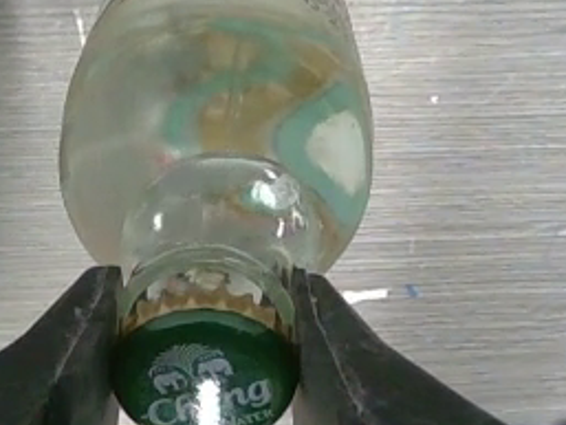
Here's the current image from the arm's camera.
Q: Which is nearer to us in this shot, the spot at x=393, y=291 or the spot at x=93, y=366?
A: the spot at x=93, y=366
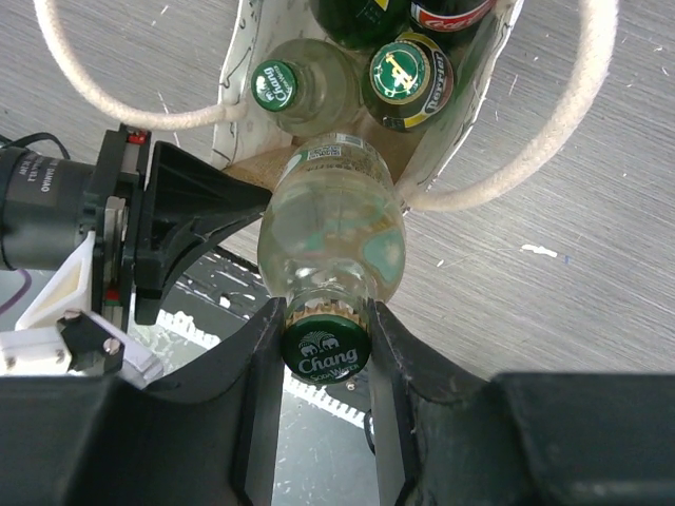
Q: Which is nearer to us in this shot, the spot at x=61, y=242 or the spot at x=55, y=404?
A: the spot at x=55, y=404
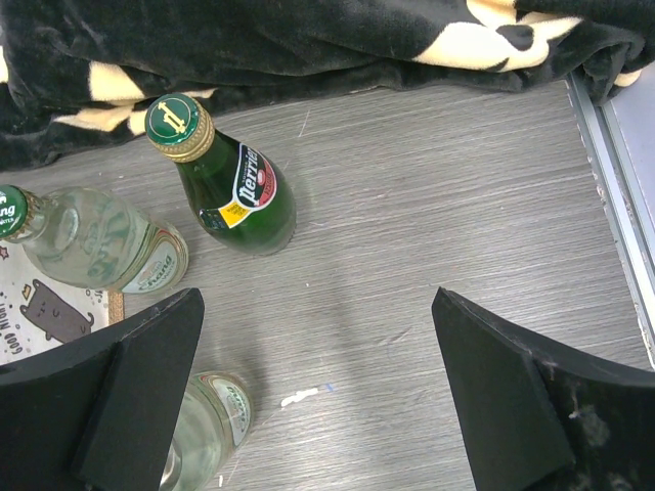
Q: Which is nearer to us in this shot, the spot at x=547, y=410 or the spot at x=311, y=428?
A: the spot at x=547, y=410
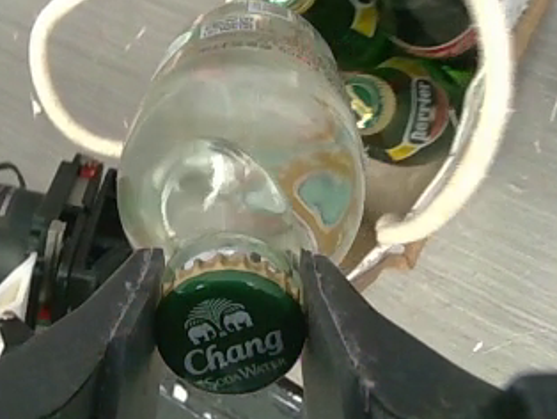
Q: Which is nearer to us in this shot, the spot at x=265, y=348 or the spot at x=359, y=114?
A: the spot at x=265, y=348
